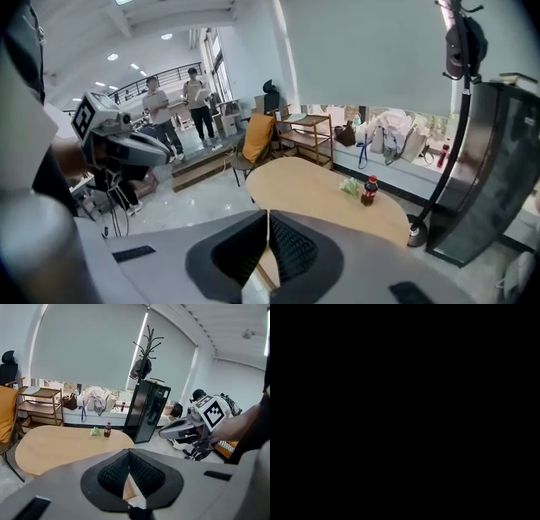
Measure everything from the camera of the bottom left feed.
Please compute the straight-line distance between the spot at pixel (183, 357) and the spot at pixel (123, 446). (Unit: centimetres) Answer: 238.1
Estimate the camera's range to the table at (52, 449). (Unit: centimetres) Answer: 43.0
Find the depth of the spot at pixel (183, 357). (Unit: centimetres) Answer: 176.4
How much distance lies between the table at (52, 449) and the spot at pixel (135, 340), point to point in centimetres? Answer: 183.8
Is the spot at pixel (123, 446) more remote from the camera than the spot at pixel (135, 340)? Answer: No
Camera distance of the spot at pixel (158, 475) in centimetres? Answer: 6.6
